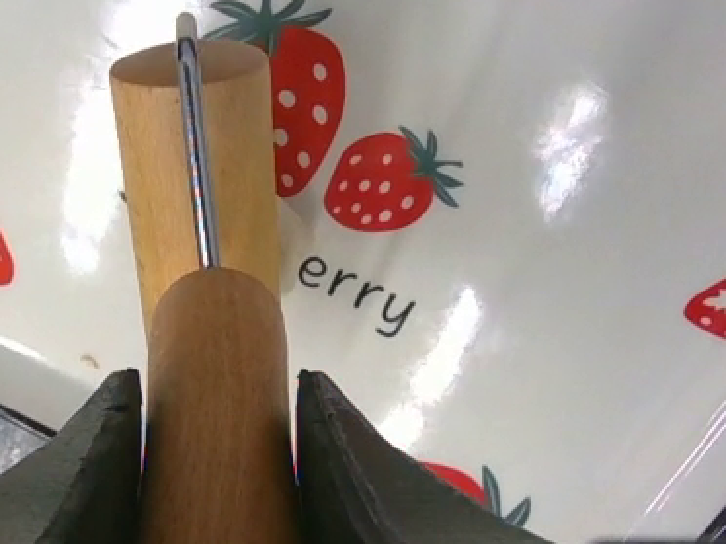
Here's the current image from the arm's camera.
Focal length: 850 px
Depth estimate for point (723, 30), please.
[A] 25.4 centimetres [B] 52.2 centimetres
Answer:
[A]
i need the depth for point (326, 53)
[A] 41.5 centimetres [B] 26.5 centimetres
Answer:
[B]
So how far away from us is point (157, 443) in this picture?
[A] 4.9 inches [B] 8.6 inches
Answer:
[A]
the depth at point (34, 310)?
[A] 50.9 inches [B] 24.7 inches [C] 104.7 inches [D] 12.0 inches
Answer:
[D]
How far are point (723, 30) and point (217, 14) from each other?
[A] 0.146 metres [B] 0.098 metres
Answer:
[A]
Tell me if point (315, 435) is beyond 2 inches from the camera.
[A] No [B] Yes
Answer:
[B]
